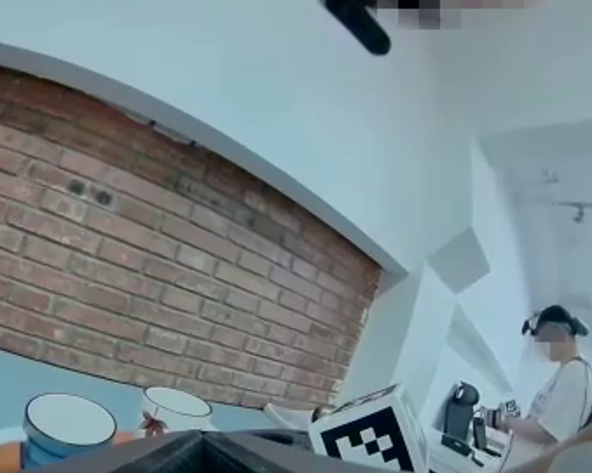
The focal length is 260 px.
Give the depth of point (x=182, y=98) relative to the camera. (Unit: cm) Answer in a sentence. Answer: Point (x=182, y=98) appears at a camera distance of 54.4 cm.
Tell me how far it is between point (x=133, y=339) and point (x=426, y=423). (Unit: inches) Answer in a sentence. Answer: The distance separating point (x=133, y=339) and point (x=426, y=423) is roughly 82.4 in.
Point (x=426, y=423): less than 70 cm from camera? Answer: no
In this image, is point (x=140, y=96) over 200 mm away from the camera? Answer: yes
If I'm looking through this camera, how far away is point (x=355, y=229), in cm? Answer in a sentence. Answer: The distance between the lens and point (x=355, y=229) is 89.3 cm.
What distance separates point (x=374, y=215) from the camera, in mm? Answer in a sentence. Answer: Seen from the camera, point (x=374, y=215) lies at a depth of 936 mm.
